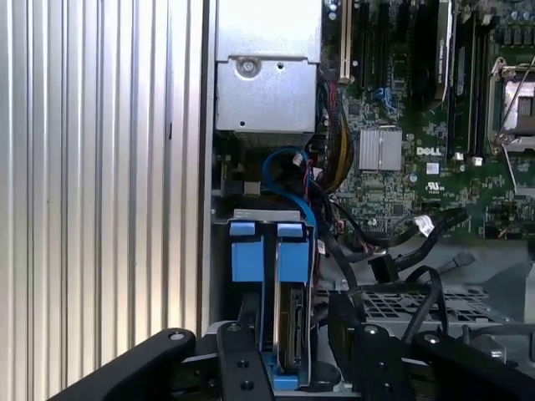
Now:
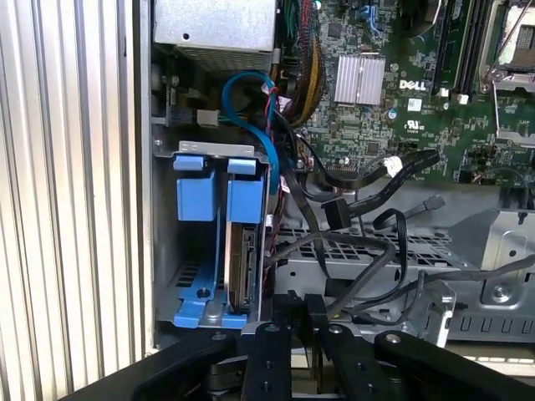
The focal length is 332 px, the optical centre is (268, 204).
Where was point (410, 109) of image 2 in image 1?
[428, 172]
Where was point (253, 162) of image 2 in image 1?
[300, 225]
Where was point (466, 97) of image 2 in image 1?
[480, 159]
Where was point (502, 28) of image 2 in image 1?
[502, 100]
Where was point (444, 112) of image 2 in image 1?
[461, 173]
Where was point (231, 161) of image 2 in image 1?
[279, 225]
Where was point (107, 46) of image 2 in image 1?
[155, 132]
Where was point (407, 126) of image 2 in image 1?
[428, 188]
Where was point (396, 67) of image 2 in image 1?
[412, 136]
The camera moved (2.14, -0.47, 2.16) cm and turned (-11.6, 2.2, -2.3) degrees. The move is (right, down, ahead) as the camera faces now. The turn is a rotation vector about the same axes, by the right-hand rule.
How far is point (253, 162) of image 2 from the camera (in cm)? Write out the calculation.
In image 1: (300, 225)
Lens distortion: small
Without the rotation = (300, 225) rotated by (11.6, -2.2, 2.3) degrees = (288, 159)
Shift in x = 288 - 253 = 35 px
Pixels from centre = 288 - 268 = 20 px
Depth = (focal length × move right - pixels from centre × move ahead) / shift = (332 × 2.14 - 20 × 2.16) / 35 = (710.48 - 43.2) / 35 = 667.28 / 35 = 19.1 cm
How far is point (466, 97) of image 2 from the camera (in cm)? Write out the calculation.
In image 1: (480, 159)
Lens distortion: small
Without the rotation = (480, 159) rotated by (11.6, -2.2, 2.3) degrees = (475, 98)
Shift in x = 475 - 466 = 9 px, too small to triangulate
Depth by eye ≈ 30.2 cm
